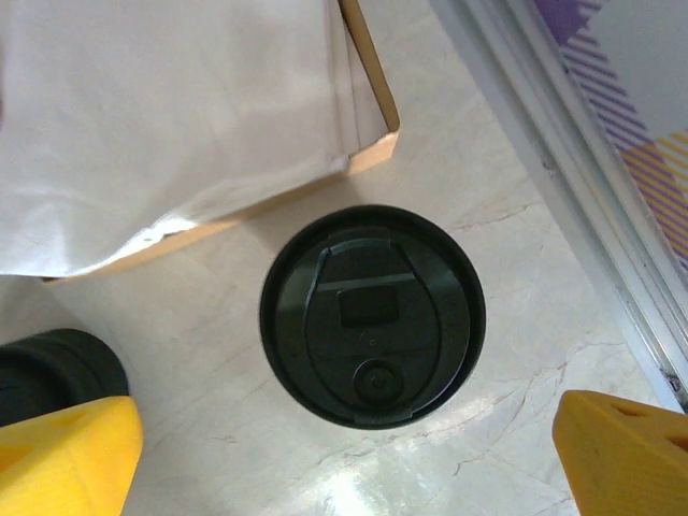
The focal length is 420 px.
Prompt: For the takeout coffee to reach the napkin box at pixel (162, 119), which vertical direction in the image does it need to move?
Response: up

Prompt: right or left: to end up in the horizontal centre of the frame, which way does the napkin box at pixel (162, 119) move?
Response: right

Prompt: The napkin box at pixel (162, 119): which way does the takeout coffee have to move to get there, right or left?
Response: left

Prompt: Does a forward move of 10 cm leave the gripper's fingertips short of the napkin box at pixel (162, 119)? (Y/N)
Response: Y

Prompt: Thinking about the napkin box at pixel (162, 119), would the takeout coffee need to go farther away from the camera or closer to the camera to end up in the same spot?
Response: farther

